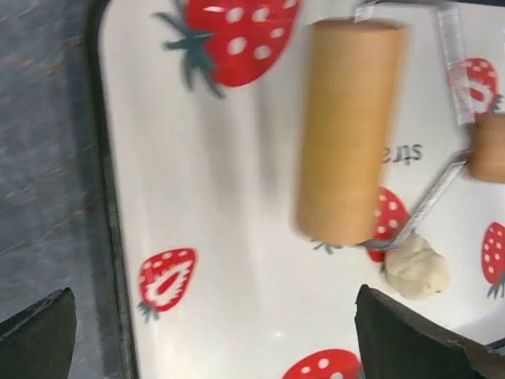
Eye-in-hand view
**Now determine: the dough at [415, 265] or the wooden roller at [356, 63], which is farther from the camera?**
dough

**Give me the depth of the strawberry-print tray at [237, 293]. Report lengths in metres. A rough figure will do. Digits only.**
0.28

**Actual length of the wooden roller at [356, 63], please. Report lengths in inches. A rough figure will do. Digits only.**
4

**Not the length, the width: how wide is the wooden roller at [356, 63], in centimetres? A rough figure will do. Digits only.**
4

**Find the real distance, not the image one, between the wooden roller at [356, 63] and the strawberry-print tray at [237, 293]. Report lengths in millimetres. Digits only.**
143

